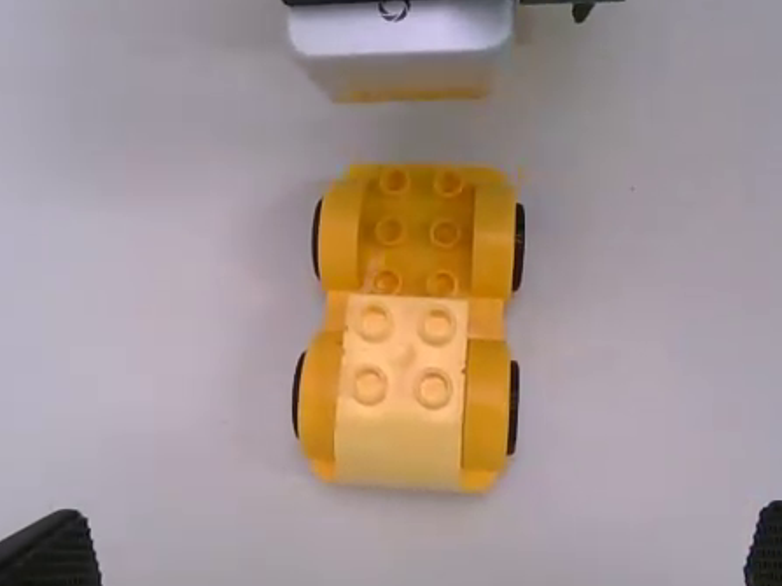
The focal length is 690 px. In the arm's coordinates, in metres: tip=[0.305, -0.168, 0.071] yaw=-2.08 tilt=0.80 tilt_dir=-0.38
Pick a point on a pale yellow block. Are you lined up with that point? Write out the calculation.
Pale yellow block: at (399, 396)
Spot straight below the gripper: (470, 539)
Gap right in the picture: about -0.015 m
Gap up in the picture: about 0.034 m
Picture right, in the arm's axes = (cos(yaw), sin(yaw)) = (cos(-2.08), sin(-2.08)) = (-0.487, -0.873)
Picture up, in the arm's axes = (-sin(yaw), cos(yaw)) = (0.873, -0.487)
Move = gap right * picture right + gap up * picture up = -0.015 * (-0.487, -0.873) + 0.034 * (0.873, -0.487) = (0.037, -0.003) m
New position = tip + move = (0.305, -0.168) + (0.037, -0.003) = (0.342, -0.171) m
Distance to move = sqrt(0.037^2 + (-0.003)^2) = 0.037 m
Lined up (within 0.02 m)? 0.037 >= 0.02, so no
